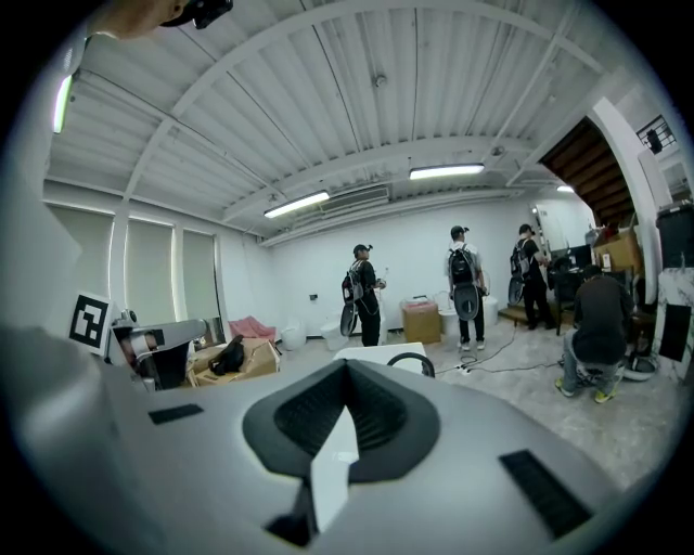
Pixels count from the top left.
Between the surface at (478, 319) and the surface at (351, 353), the lens is nearest to the surface at (351, 353).
Of the surface at (349, 241) and the surface at (382, 192), the more remote from the camera is the surface at (349, 241).
Along the camera's viewing axis, the surface at (454, 170) is 1.90 m out.
The camera sees the surface at (230, 181) at a depth of 1.92 m.
In the real scene, the surface at (351, 353) and the surface at (454, 170) are separated by 2.77 m, point to point.
The distance from the camera to the surface at (294, 340) is 3.35 m.
Measured in 3D, the distance from the surface at (382, 192) to the surface at (294, 340) is 3.48 m.
